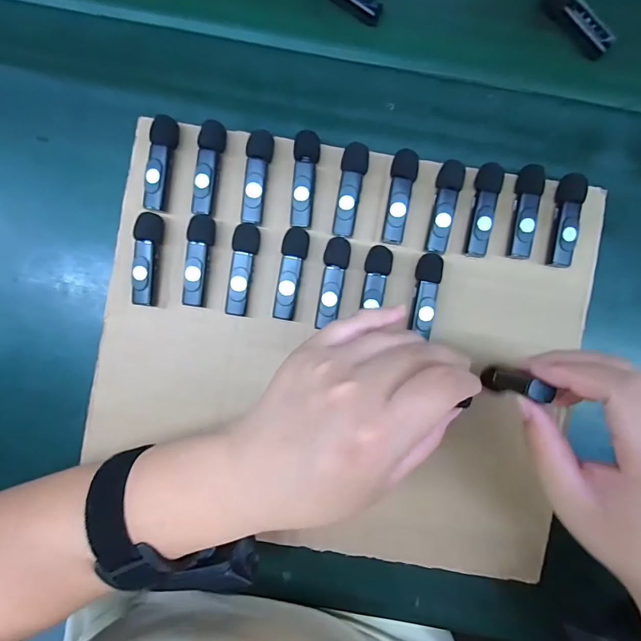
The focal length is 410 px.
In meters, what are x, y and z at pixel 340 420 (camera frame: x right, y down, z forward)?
(0.008, 0.042, 0.171)

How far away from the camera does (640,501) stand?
0.580 feet

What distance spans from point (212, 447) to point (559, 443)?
179mm

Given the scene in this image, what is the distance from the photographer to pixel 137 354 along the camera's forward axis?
311 mm

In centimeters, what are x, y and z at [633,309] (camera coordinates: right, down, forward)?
(23.5, -0.8, 30.2)

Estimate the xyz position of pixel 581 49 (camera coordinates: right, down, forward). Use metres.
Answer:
(0.201, -0.209, 0.314)

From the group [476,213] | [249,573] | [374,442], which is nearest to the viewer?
[374,442]

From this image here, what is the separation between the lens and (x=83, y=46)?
30.2 cm

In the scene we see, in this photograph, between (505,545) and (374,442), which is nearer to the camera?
(374,442)

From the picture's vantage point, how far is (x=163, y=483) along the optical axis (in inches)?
8.17

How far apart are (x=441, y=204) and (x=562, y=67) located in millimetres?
161

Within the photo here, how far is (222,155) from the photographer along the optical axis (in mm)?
301

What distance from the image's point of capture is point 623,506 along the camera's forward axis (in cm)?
18.4

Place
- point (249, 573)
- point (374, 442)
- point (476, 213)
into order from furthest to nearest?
point (476, 213), point (249, 573), point (374, 442)

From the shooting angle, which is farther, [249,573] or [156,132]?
[156,132]

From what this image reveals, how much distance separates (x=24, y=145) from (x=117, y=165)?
75 mm

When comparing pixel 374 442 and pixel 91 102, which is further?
pixel 91 102

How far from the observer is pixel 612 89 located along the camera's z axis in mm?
314

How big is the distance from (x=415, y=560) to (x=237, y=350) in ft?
0.68

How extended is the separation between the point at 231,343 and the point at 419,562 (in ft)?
0.71

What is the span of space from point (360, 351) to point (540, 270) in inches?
7.22

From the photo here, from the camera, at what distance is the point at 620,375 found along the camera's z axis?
18.4 cm

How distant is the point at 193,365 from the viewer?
0.31 meters
